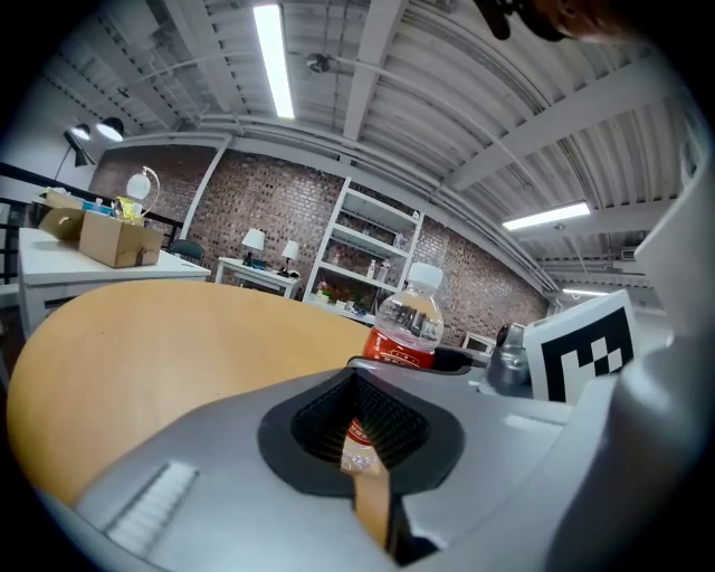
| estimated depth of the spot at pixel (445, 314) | 105.8 inches |
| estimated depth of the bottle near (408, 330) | 4.9 inches |
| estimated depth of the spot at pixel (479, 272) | 109.0 inches |
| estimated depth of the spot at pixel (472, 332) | 111.3 inches |
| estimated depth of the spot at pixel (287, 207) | 85.2 inches |
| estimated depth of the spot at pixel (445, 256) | 103.1 inches |
